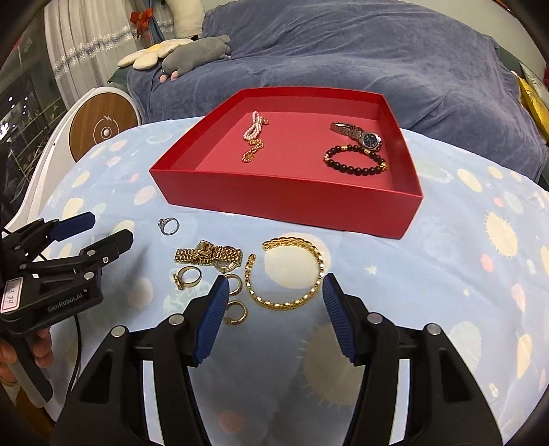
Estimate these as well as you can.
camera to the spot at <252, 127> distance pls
Estimated at 11.2 inches.
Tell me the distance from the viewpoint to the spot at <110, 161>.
It's roughly 12.9 inches from the lens.
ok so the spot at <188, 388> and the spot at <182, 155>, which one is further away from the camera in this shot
the spot at <182, 155>
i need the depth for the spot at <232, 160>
Estimated at 9.9 inches.
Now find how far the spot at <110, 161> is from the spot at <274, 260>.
16.2 inches or so.
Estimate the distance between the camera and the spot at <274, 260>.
Depth: 6.3 inches.
